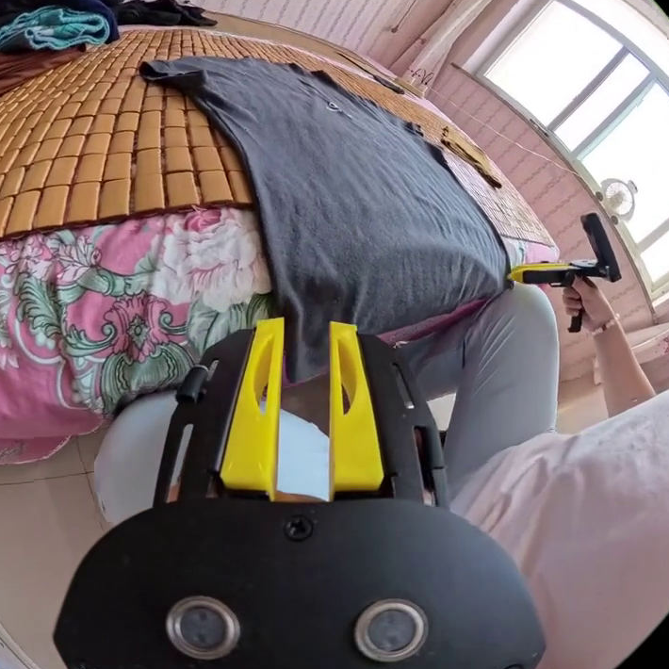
Operator: Which is the closer of the two, the spot at pixel (x=117, y=416) or the spot at pixel (x=300, y=240)? Answer in a sentence.
Robot: Looking at the spot at pixel (x=117, y=416) and the spot at pixel (x=300, y=240), what sits nearer the lens is the spot at pixel (x=117, y=416).
Operator: camera to the spot at pixel (x=197, y=346) distance pls
Give it in inches. Answer in a sentence.
Robot: The distance from the camera to the spot at pixel (x=197, y=346) is 5.7 inches.
Operator: How far is the spot at pixel (x=449, y=179) from me, looking through this camera in inches? Answer in a sentence.
Robot: The z-distance from the camera to the spot at pixel (x=449, y=179) is 16.9 inches.
